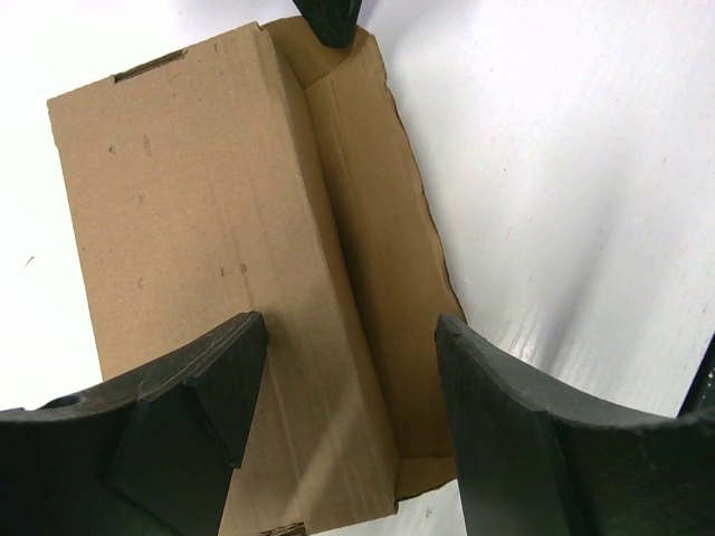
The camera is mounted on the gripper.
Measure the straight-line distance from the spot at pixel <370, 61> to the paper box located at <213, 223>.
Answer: Approximately 103 mm.
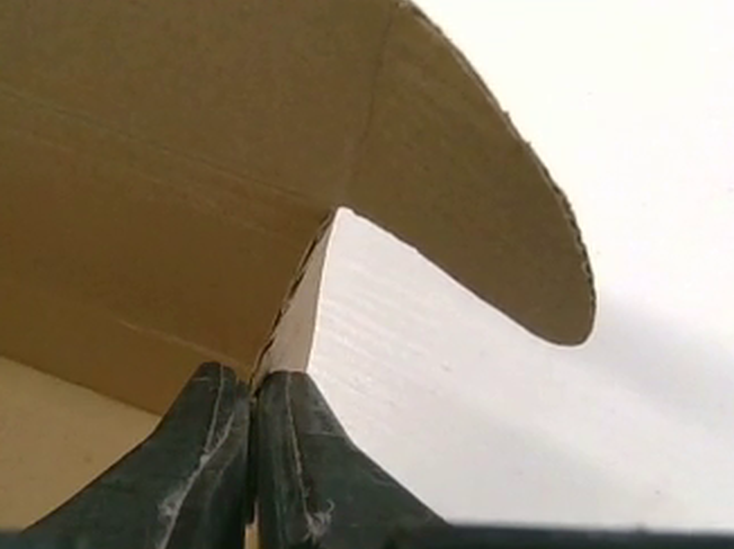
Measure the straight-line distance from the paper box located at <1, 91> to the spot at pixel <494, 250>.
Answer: Approximately 85 mm.
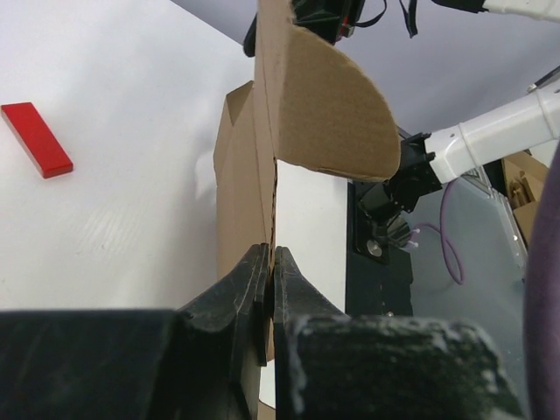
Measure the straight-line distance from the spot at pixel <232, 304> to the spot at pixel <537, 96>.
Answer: Approximately 485 mm.
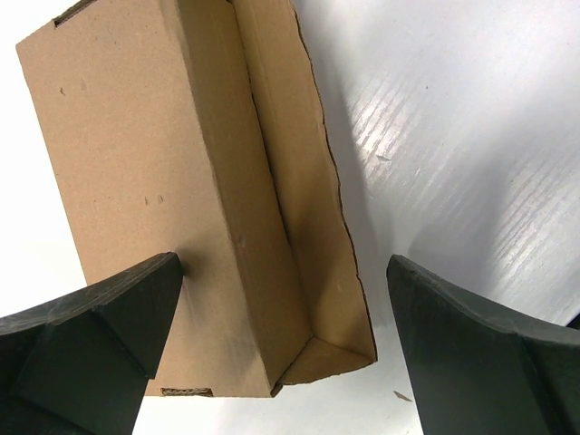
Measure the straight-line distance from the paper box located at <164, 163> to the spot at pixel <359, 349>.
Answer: Approximately 124 mm.
